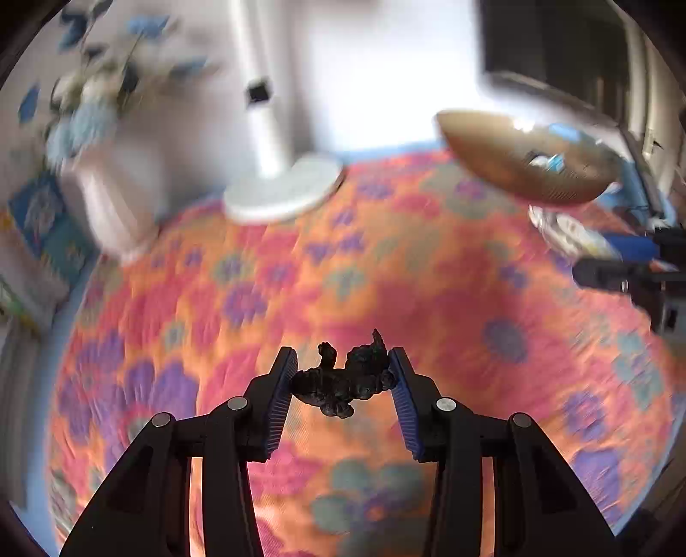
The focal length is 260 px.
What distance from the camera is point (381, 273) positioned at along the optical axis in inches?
7.87

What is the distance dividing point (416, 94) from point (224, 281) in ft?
1.474

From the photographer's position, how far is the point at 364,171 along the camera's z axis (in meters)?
0.332

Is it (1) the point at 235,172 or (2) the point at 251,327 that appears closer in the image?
(2) the point at 251,327

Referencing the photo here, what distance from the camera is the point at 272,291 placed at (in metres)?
0.201

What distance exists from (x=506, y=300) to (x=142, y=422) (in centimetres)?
27.5

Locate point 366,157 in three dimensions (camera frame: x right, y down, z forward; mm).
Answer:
(42, -199, 372)

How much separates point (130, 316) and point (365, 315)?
0.726ft

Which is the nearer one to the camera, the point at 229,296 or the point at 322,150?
the point at 229,296

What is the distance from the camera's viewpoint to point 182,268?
0.235 meters

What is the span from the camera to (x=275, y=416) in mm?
78

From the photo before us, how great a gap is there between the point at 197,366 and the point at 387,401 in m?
0.127

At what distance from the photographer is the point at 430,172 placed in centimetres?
31.6

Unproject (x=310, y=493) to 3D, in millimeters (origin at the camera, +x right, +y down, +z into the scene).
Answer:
(-14, 103, 101)

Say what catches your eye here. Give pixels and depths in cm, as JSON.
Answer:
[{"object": "wicker basket", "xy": [492, 154], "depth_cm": 20.5}, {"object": "small black lumpy figurine", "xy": [343, 379], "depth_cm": 10.1}]

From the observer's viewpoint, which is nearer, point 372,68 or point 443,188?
point 443,188

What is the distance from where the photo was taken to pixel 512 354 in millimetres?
137

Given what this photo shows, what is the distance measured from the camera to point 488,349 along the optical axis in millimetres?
143
